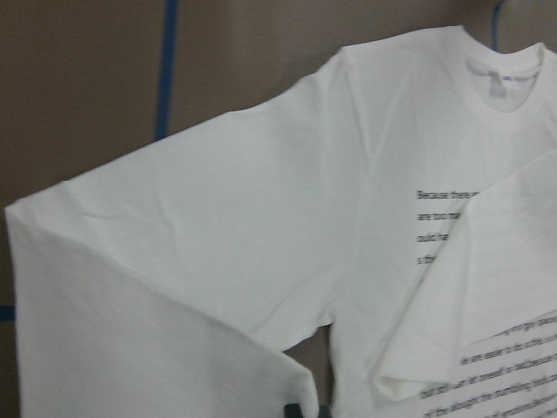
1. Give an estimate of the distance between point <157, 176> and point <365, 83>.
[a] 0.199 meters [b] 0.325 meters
[a]
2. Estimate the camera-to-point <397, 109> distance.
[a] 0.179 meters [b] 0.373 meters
[b]
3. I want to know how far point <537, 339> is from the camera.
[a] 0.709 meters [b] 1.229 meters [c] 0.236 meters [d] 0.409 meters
[d]
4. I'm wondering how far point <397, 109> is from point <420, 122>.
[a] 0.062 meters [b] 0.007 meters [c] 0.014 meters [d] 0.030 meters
[d]
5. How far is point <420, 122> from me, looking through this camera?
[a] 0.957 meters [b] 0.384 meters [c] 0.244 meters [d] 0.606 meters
[b]
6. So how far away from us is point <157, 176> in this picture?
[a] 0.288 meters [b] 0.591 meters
[a]
